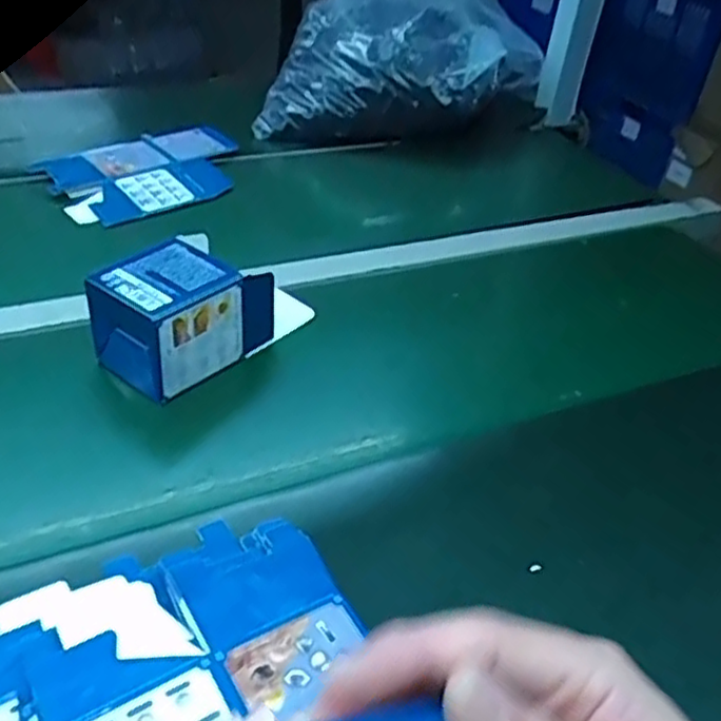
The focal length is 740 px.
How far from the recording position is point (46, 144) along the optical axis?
0.91m

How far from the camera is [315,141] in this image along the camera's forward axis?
3.139ft

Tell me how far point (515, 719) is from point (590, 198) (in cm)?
108.5

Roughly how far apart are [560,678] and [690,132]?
220.6 cm

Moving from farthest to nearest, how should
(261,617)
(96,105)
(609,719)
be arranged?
1. (96,105)
2. (261,617)
3. (609,719)

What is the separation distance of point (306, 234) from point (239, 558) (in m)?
0.57

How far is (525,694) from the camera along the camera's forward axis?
186 mm

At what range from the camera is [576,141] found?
1.12m

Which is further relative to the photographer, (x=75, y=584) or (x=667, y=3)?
(x=667, y=3)

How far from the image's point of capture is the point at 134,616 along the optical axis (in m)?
0.41

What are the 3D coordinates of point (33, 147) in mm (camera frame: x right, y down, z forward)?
(-393, -256, 894)

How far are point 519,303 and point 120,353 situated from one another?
486 millimetres

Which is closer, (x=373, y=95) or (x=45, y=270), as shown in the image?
(x=45, y=270)

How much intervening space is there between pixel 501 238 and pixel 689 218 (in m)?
0.26

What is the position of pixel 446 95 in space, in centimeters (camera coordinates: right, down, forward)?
(10.6, -32.6, 91.7)

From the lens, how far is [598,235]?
2.778ft

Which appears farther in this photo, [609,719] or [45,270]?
[45,270]

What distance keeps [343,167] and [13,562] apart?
67.6 cm

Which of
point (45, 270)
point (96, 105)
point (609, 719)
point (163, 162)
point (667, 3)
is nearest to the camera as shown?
point (609, 719)

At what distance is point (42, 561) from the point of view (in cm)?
44.5

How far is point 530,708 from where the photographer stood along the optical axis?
0.602 feet

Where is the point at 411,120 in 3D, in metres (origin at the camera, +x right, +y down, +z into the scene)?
(0.065, -0.306, 0.952)

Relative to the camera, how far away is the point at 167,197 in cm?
80.1
